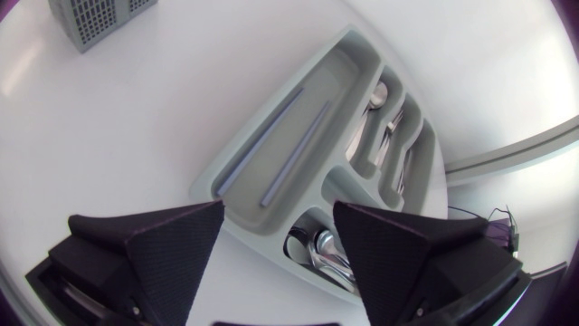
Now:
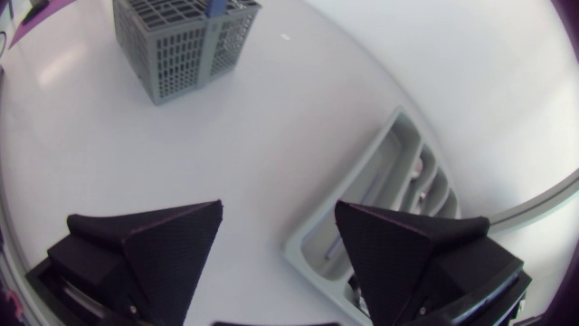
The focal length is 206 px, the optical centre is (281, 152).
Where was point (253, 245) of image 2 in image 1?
[166, 197]
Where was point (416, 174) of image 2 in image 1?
[379, 101]
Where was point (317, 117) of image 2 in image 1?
[244, 41]
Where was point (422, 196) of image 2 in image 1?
[390, 126]
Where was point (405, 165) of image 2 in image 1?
[362, 88]
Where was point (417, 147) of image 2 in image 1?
[376, 69]
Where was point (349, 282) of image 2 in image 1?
[292, 233]
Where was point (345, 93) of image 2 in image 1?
[283, 16]
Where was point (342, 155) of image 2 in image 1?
[277, 79]
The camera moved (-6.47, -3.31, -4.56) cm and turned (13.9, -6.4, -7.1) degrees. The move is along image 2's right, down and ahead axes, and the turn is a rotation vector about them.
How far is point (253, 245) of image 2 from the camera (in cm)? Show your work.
Same point in image 1: (166, 197)
Lens distortion: too large to triangulate
Depth ~ 21.0 cm
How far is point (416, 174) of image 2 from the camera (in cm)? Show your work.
Same point in image 1: (379, 101)
Lens distortion: too large to triangulate
Depth ~ 35.5 cm
